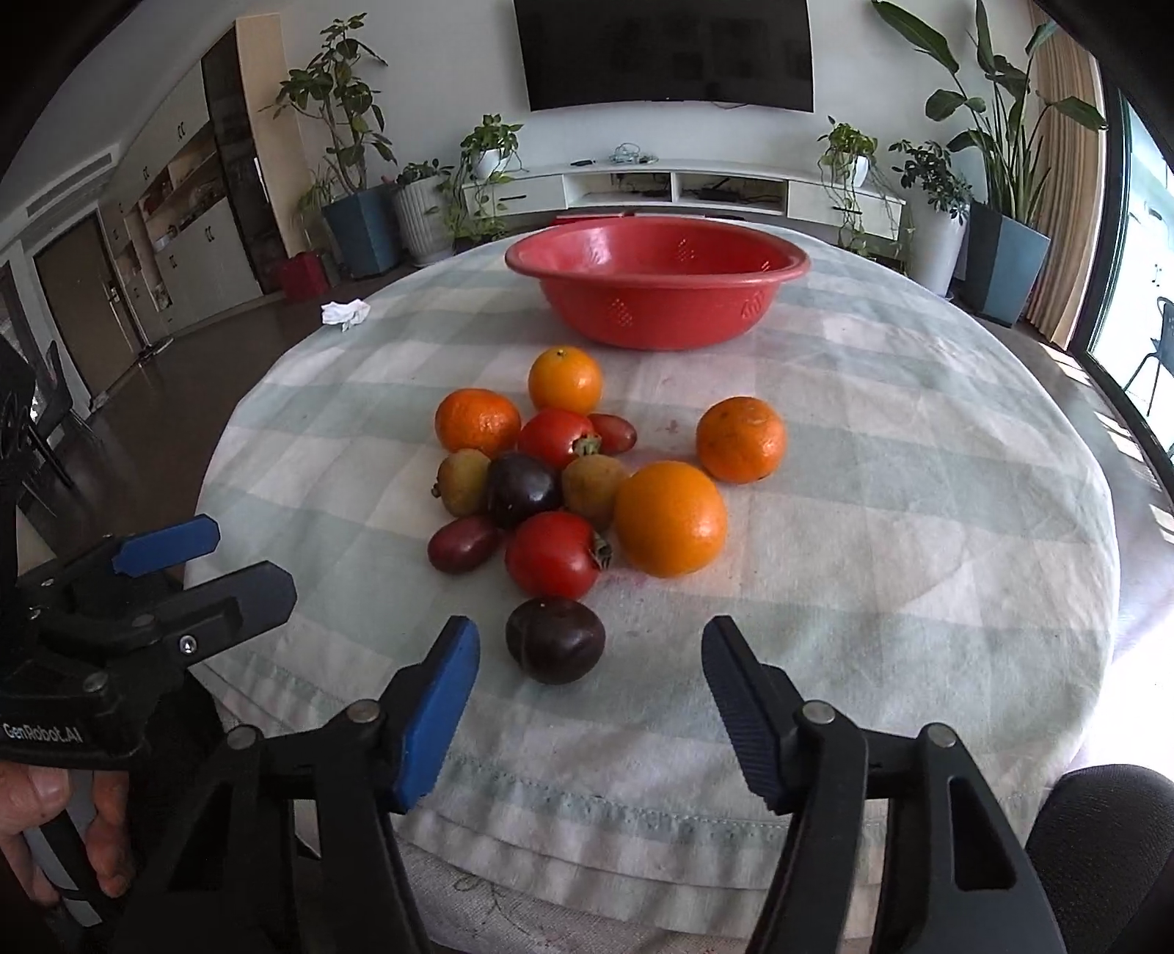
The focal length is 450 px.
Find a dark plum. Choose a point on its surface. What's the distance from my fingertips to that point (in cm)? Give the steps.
Where the fingertips would meet: pixel (592, 633), depth ~ 12.9 cm
Dark plum: pixel (555, 649), depth ~ 12.1 cm
Ahead = object depth - fingertip depth = 12.1 - 12.9 = -0.8 cm
Right of the fingertips ~ -1.0 cm
Down from the fingertips ~ 0.2 cm
Distance = sqrt(ahead**2 + right**2 + down**2) = sqrt((-0.8)**2 + (-1.0)**2 + 0.2**2) = 1.3 cm
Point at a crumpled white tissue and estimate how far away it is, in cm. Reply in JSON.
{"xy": [344, 312], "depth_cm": 35.0}
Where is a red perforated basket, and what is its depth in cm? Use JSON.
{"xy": [646, 315], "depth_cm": 21.8}
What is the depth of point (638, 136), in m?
1.629
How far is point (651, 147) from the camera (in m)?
1.663
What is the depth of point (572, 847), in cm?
9.5
